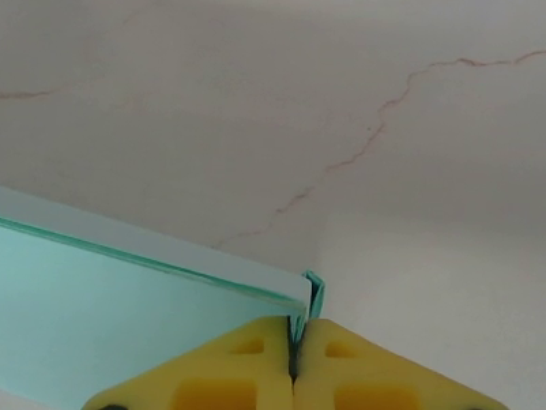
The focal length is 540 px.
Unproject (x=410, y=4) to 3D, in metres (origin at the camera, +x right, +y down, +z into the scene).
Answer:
(0.065, -0.094, 0.242)

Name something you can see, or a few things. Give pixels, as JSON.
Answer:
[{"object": "paper box", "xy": [33, 309]}]

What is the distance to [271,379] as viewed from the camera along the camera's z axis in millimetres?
73

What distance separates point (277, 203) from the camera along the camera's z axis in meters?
0.23

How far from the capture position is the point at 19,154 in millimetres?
236

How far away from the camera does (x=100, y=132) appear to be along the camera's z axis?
0.776 feet

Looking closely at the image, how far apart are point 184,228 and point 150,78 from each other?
0.232 feet

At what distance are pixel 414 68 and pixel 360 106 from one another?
31mm

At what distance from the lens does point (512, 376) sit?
0.21 meters

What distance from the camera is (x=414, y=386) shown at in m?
0.07

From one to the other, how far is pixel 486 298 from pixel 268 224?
0.09 m

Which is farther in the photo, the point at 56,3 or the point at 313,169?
the point at 56,3

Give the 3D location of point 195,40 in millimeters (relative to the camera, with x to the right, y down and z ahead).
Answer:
(-36, -76, 243)

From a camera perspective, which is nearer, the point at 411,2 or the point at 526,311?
the point at 526,311

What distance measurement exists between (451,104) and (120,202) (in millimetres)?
150

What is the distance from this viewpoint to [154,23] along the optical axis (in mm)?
246

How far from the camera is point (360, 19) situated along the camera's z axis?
0.24 meters
